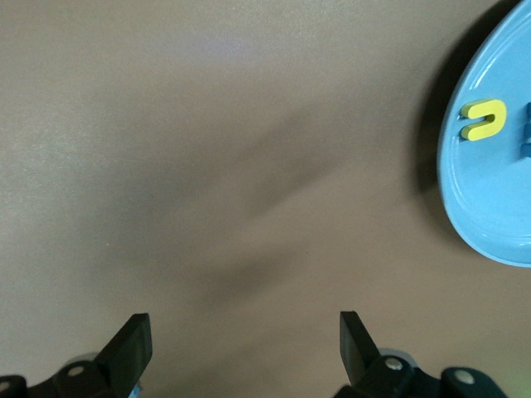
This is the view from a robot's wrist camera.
please estimate depth for the light blue plate at pixel x=490, y=207
Use cm. Answer: 23 centimeters
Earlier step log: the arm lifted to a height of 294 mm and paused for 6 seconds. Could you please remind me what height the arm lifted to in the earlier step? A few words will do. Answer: 294 mm
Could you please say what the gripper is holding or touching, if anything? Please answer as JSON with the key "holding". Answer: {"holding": null}
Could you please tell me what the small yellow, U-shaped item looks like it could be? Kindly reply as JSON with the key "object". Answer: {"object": "toy letter U or J"}
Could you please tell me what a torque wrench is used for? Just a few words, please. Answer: Tightening bolts to a set torque
how much do we translate the arm in the plane perpendicular to the gripper's axis to target the yellow letter at pixel x=499, y=114
Use cm. Answer: Right: 16 centimeters / up: 11 centimeters
How far does the hand have to reach forward to get level with the yellow letter at pixel x=499, y=114 (cm)? Answer: 5 centimeters
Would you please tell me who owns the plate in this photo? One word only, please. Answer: Unknown
the move, not forward, that aims the claw at the light blue plate at pixel x=490, y=207 (cm)? Answer: Right: 17 centimeters / up: 5 centimeters
